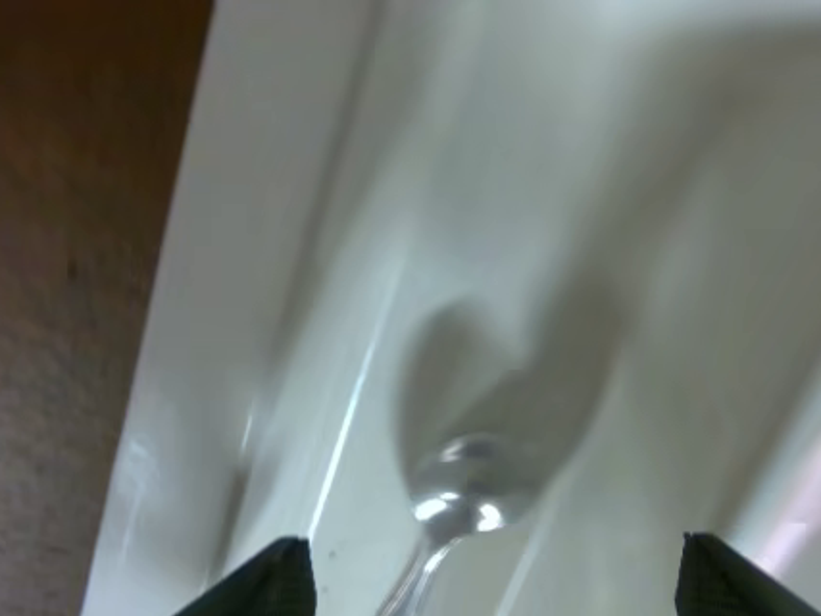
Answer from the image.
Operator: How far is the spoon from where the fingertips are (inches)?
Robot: Approx. 2.0 inches
